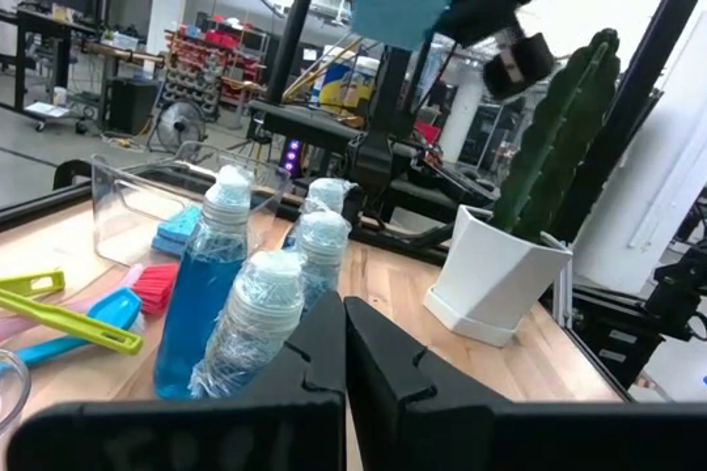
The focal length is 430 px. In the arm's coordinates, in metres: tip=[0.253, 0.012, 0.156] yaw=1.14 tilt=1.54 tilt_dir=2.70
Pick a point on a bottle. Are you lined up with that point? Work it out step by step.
Bottle: at (216, 244)
Where the gripper would land if lowered straight down: below the image
Gap right in the image ≈ -0.057 m
Gap up in the image ≈ 0.169 m
Image right, in the arm's axes = (cos(yaw), sin(yaw)) = (cos(1.14), sin(1.14)) = (0.418, 0.909)
Image up, in the arm's axes = (-sin(yaw), cos(yaw)) = (-0.909, 0.418)
Move = gap right * image right + gap up * image up = -0.057 * (0.418, 0.909) + 0.169 * (-0.909, 0.418) = (-0.177, 0.019) m
Goal = tip + move = (0.253, 0.012) + (-0.177, 0.019) = (0.076, 0.031) m
Length of the move = sqrt((-0.177)^2 + 0.019^2) = 0.178 m
Lined up (within 0.02 m)? 0.178 >= 0.02, so no
